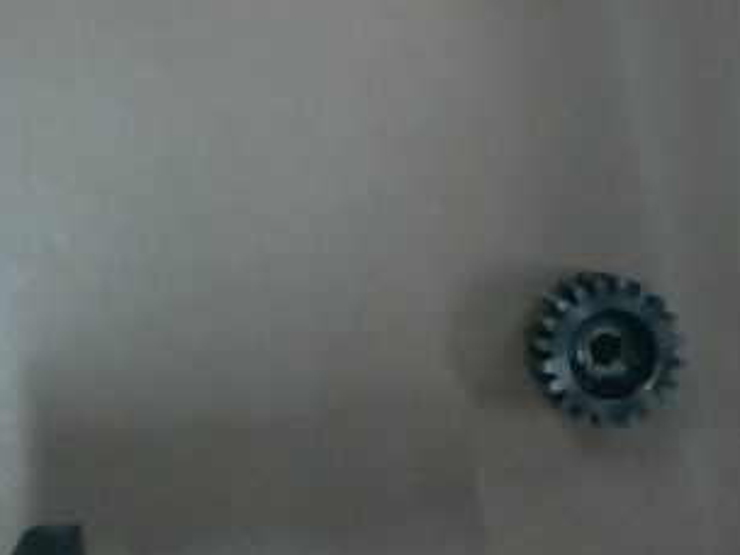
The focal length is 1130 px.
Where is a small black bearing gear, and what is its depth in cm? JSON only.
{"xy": [602, 344], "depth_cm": 17.2}
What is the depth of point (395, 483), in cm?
17.2
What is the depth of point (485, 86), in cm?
17.3
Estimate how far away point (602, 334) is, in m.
0.172
